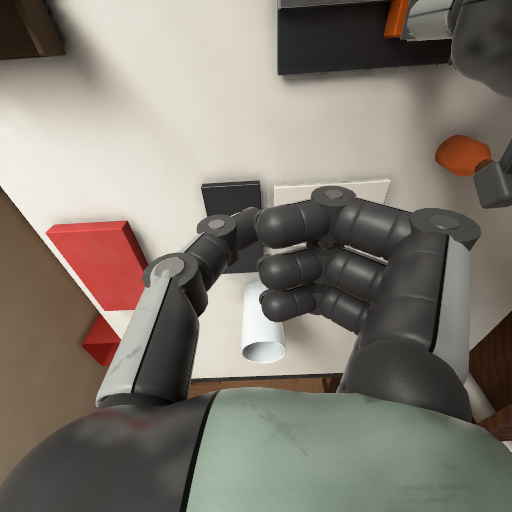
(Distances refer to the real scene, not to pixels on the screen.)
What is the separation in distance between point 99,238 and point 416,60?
0.423m

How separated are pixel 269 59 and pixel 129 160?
0.632ft

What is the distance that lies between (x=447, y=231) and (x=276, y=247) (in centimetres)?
4.9

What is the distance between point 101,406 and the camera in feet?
0.191

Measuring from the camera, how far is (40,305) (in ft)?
4.533

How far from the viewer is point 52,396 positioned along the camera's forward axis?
1.428 metres

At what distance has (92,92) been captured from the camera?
24.9 centimetres

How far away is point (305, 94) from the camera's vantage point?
0.252 meters

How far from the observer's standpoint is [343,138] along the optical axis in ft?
0.921

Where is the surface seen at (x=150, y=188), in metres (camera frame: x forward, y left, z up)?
(0.317, 0.139, 0.089)

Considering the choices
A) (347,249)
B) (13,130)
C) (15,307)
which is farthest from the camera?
(15,307)

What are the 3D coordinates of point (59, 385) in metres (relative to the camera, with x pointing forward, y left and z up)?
(1.479, 1.207, -0.795)

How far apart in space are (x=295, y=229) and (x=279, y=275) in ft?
0.072

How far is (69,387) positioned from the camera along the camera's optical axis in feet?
5.094

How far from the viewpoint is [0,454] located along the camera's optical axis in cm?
114.0

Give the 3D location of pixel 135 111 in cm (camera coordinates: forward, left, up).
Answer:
(26.0, 13.0, 15.6)

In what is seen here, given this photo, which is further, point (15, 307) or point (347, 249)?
point (15, 307)

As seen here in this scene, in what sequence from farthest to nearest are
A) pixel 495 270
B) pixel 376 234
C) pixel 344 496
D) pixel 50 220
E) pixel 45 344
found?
pixel 45 344
pixel 495 270
pixel 50 220
pixel 376 234
pixel 344 496

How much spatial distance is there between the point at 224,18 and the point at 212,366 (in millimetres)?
673

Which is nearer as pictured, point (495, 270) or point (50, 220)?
point (50, 220)

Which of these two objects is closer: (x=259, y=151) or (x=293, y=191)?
(x=259, y=151)

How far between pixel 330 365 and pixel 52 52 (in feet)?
2.462

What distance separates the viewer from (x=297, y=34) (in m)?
0.216
